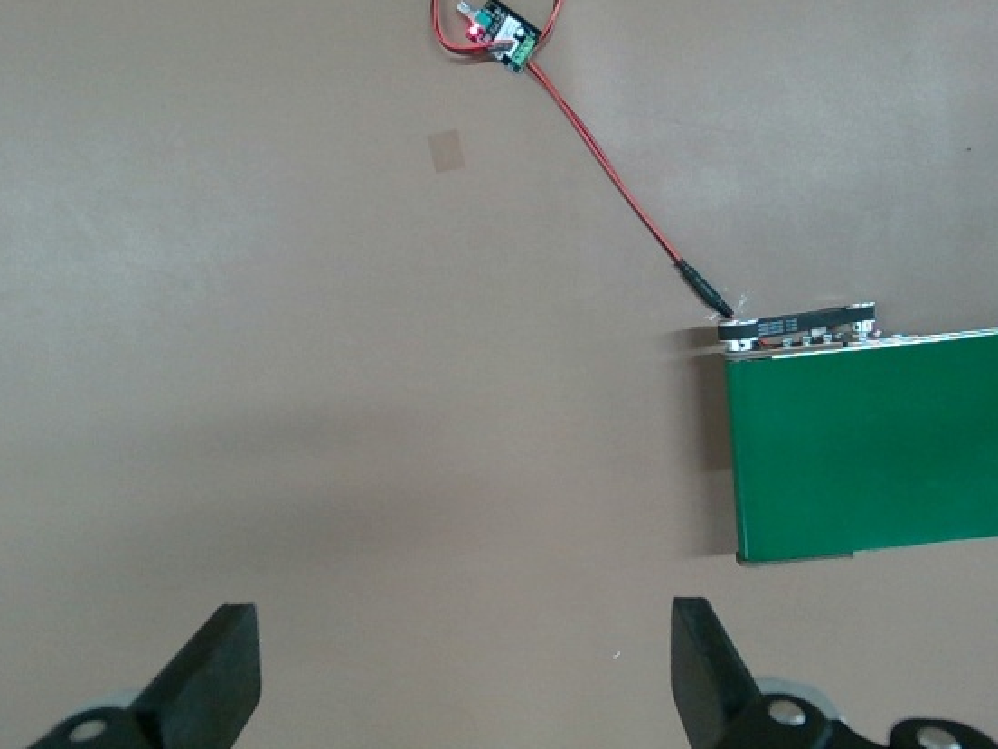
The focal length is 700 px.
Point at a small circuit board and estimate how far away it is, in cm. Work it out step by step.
Pixel: (498, 26)
Edges: (461, 3), (531, 54)
Span in pixels = sqrt((531 - 461)^2 + (54 - 3)^2) = 87 px
Physical span ≈ 6.6 cm
Distance from the camera = focal length * physical span / span in pixels = 700 * 6.6 / 87 = 53.1 cm
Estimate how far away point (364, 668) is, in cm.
59.7
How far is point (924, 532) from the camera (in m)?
0.496
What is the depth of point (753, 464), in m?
0.500
